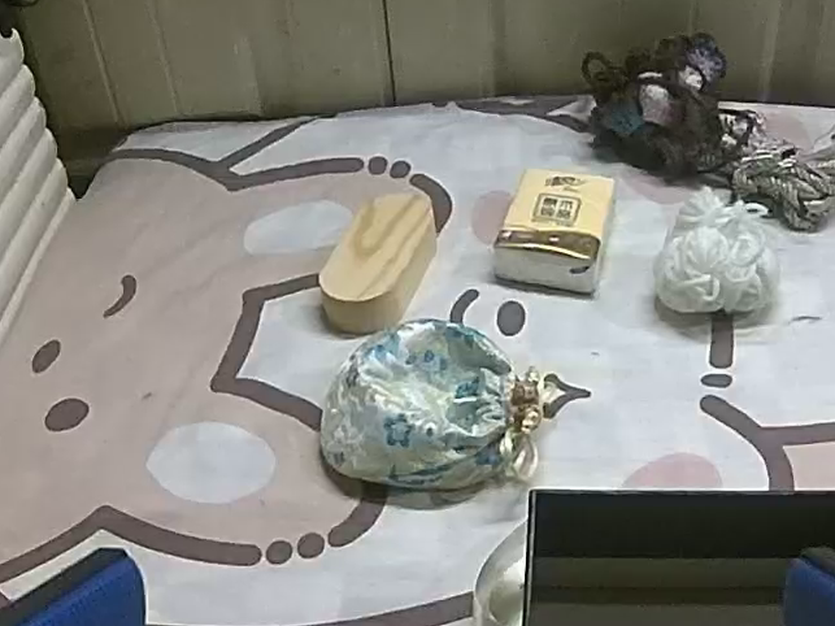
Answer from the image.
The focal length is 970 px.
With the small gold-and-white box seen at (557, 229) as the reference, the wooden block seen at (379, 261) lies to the left in the picture.
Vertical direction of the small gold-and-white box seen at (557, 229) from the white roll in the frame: up
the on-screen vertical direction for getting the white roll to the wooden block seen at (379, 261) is up
